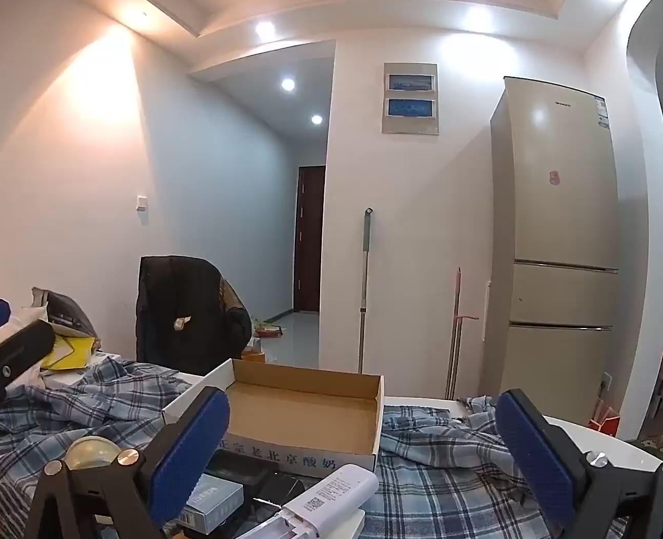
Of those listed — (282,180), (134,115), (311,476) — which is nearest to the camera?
(311,476)

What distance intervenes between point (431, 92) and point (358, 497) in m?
1.921

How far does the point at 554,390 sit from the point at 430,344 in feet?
2.392

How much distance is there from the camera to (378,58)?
1.659 meters

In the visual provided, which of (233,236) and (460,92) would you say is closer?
(460,92)

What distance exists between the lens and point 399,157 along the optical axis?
1661mm

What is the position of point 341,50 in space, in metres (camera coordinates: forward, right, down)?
(1.726, 0.026, -1.443)

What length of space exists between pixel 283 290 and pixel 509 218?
348.0cm

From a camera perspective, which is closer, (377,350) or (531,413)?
(531,413)

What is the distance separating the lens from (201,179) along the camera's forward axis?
2518 mm

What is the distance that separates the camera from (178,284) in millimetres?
1471

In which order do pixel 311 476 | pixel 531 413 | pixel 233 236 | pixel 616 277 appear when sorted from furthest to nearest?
pixel 233 236, pixel 616 277, pixel 311 476, pixel 531 413

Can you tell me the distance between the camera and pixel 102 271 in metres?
1.587

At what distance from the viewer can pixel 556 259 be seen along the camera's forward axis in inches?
40.18

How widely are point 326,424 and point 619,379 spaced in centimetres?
164.0

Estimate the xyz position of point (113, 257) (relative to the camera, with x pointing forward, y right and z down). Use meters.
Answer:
(1.664, -1.388, -0.111)

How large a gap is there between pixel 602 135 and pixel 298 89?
2.517 meters

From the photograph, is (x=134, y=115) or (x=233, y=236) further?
(x=233, y=236)

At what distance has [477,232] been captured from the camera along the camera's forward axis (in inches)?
61.03

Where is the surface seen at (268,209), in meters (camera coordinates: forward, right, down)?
(3.790, -0.776, -0.741)

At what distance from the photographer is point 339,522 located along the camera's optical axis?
179 millimetres

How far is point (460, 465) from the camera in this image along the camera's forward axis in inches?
10.02

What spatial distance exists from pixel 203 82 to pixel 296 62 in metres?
0.828
